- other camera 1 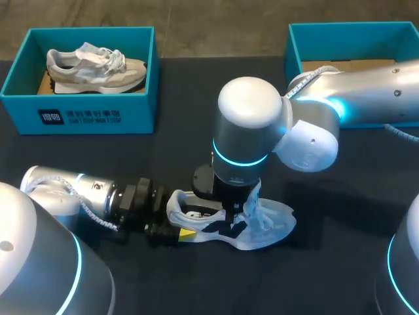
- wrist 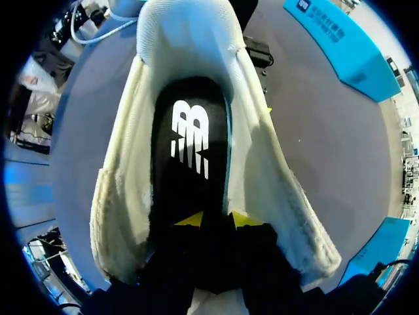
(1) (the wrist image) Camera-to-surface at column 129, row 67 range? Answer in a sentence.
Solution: Its depth is about 13.9 centimeters.
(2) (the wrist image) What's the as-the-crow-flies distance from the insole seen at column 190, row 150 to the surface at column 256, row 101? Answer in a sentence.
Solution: I get 6.7 centimeters.
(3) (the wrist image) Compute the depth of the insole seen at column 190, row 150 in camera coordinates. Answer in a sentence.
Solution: It's about 10.7 centimeters away.
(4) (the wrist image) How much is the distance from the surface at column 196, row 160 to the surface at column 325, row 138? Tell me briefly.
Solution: About 17.4 centimeters, straight-line.
